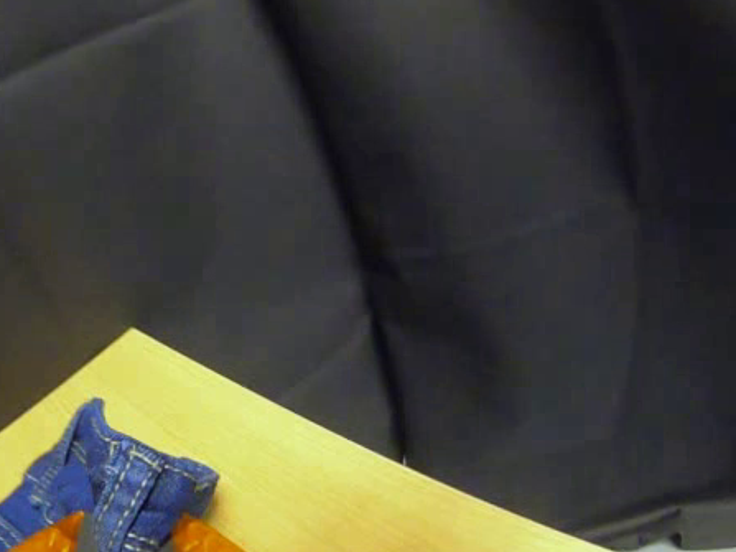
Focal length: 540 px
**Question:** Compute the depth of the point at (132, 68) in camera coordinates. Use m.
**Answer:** The depth is 0.284 meters.

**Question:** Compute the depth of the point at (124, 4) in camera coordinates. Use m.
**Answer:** The depth is 0.267 meters.

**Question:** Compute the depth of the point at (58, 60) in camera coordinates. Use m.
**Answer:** The depth is 0.238 meters.

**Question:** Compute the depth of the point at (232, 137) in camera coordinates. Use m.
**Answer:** The depth is 0.377 meters.

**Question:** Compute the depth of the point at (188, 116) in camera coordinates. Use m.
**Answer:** The depth is 0.334 meters.

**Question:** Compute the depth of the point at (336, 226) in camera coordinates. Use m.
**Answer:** The depth is 0.525 meters.

